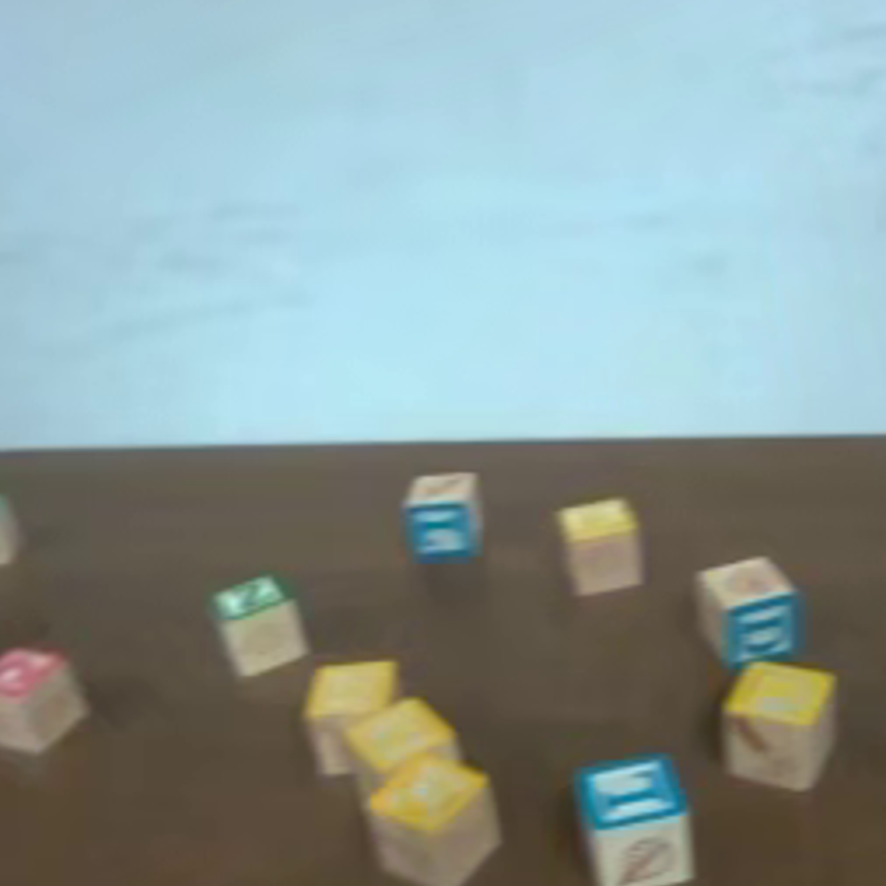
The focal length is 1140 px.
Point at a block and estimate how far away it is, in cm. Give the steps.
Position in the image: (628, 789)
Edges: (587, 835), (686, 815)
Size in the image = sqrt((686 - 587)**2 + (835 - 815)**2) = 101 px
Actual size ~ 3.2 cm
Depth = focal length * actual size / size in the image = 1140 * 3.2 / 101 = 36.1 cm
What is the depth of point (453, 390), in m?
0.687
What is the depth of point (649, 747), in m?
0.436
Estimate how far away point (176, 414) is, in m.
0.739
